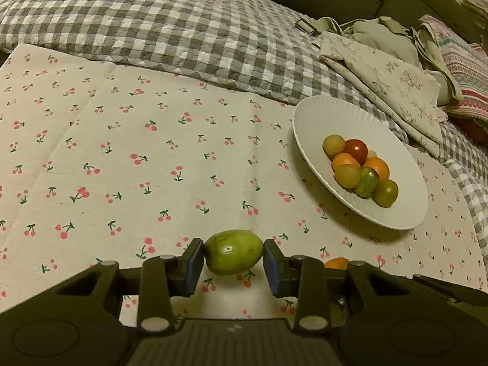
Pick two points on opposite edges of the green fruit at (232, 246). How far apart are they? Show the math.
Real size ≈ 2.5 cm
Endpoints: (228, 230), (239, 272)
Size in the image = √((239 − 228)² + (272 − 230)²) = 43 px
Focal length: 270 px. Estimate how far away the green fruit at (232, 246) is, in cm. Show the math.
Distance = focal length × real size ÷ size in the image = 270 × 2.5 ÷ 43 = 15.7 cm
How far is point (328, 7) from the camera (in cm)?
65.3
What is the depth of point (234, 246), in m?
0.15
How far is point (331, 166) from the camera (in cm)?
30.0
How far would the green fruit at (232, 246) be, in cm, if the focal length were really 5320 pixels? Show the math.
Distance = focal length × real size ÷ size in the image = 5320 × 2.5 ÷ 43 = 309.3 cm
